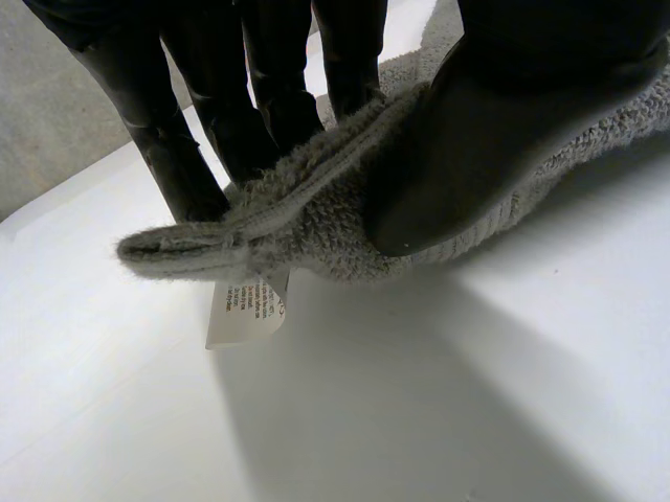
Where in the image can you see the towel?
[315,224]

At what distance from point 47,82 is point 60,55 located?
0.039 metres

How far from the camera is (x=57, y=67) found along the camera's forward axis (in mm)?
550

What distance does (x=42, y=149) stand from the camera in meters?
0.577

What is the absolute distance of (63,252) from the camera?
409 millimetres

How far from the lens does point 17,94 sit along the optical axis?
542mm

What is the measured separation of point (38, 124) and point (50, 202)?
0.115m

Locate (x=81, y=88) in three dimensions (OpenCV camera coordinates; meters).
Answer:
(-0.357, -0.233, 0.570)

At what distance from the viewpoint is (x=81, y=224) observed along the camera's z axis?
450mm

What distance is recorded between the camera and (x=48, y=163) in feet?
1.930

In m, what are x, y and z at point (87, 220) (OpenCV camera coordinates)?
(-0.275, -0.038, 0.452)

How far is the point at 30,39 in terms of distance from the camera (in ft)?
1.728

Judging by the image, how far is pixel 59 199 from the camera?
21.46 inches
